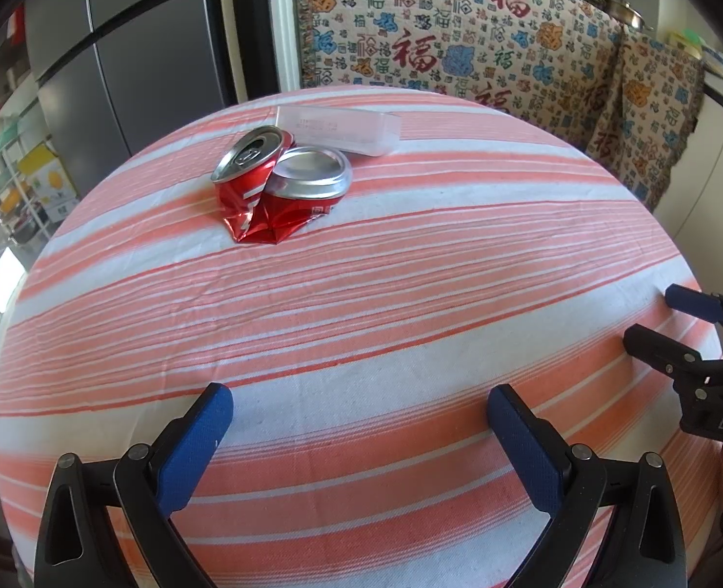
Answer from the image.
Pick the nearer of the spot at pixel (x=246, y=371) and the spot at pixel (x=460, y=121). the spot at pixel (x=246, y=371)
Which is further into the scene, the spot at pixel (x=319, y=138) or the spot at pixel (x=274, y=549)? the spot at pixel (x=319, y=138)
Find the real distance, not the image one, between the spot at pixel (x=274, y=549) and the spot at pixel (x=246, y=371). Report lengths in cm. 7.2 cm
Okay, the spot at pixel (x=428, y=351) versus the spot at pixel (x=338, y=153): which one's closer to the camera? the spot at pixel (x=428, y=351)
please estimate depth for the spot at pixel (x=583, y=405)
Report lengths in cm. 10.3 cm
